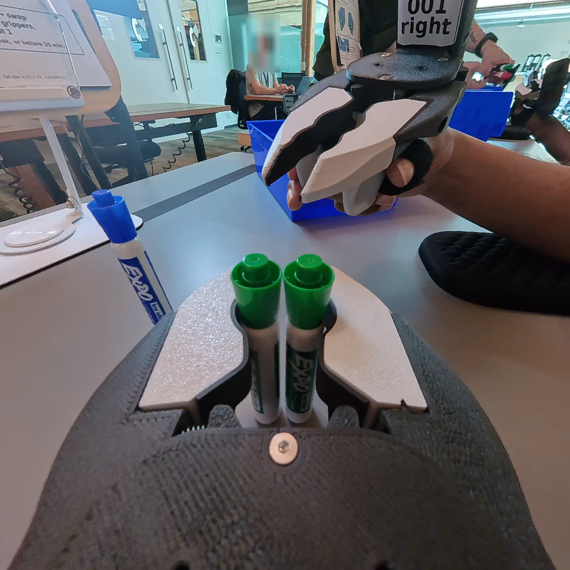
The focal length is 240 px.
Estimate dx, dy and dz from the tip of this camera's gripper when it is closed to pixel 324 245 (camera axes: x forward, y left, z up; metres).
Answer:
(0.177, -0.053, 0.044)

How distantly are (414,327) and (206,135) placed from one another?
5.93 meters

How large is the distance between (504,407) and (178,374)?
211mm

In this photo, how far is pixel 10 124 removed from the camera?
1047 millimetres

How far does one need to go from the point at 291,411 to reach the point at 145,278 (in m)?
0.13

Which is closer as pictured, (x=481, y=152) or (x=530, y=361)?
(x=530, y=361)

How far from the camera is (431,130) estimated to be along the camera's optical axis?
0.13 m

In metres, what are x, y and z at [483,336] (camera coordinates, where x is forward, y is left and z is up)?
(0.207, -0.172, -0.045)

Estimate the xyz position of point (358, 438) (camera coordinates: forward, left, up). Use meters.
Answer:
(0.052, -0.016, -0.033)

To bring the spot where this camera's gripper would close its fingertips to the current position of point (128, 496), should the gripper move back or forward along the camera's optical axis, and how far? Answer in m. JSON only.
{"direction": "back", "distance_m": 0.101}

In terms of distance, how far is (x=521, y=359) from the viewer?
190 millimetres

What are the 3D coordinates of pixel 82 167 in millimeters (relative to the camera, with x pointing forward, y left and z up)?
(1540, 1301, 758)

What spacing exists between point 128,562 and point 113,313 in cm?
23.7

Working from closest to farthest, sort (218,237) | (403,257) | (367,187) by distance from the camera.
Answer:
(367,187) < (403,257) < (218,237)

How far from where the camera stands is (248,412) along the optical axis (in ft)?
0.53

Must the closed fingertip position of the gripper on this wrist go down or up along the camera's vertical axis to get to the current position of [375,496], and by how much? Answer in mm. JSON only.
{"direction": "down", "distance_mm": 47}

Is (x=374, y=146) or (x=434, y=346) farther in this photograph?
(x=434, y=346)

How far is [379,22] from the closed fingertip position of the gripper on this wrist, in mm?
1394

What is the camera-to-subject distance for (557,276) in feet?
0.77

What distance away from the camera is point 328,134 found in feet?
0.52

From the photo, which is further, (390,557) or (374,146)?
(374,146)

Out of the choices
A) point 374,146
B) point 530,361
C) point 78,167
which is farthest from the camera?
point 78,167

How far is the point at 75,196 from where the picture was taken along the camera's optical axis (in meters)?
0.36

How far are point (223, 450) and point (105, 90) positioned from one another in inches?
17.10

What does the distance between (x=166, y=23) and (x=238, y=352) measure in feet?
20.37

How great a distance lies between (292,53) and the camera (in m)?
4.53

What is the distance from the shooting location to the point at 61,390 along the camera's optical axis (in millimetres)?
172
